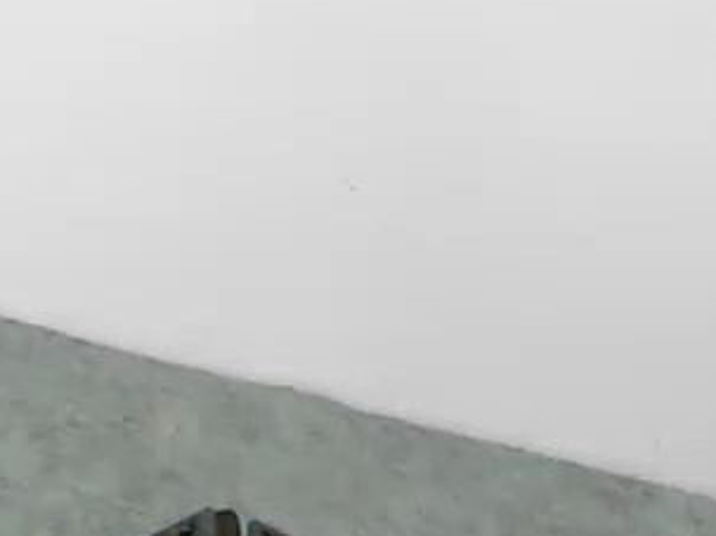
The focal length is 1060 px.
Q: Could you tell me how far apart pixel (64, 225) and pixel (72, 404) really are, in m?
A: 0.095 m
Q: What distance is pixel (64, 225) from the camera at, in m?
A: 0.560 m
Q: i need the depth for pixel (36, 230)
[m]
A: 0.561 m
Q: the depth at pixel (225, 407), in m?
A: 0.579 m
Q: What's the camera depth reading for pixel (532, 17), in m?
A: 0.514 m
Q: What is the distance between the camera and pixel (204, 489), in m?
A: 0.517 m
